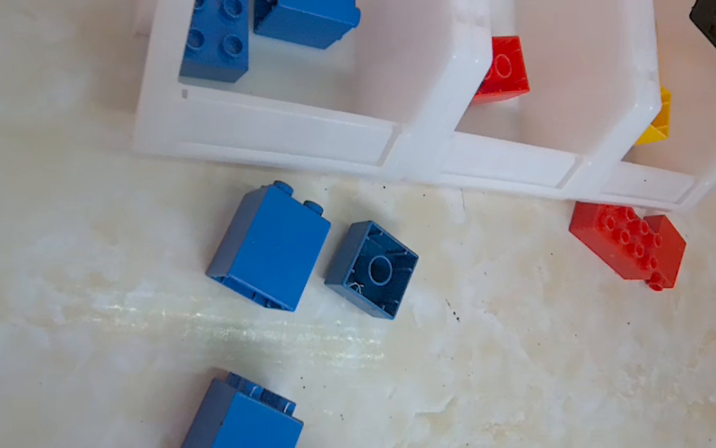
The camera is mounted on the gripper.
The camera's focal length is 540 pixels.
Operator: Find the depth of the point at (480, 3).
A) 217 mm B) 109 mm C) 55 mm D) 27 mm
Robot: A
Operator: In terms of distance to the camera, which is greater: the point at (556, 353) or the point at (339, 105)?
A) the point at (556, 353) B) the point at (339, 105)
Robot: A
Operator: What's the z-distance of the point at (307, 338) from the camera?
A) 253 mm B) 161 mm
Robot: A
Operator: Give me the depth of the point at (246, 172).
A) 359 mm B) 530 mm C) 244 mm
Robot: C
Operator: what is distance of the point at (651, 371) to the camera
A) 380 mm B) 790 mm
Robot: A
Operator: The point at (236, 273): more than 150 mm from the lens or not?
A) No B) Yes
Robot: B
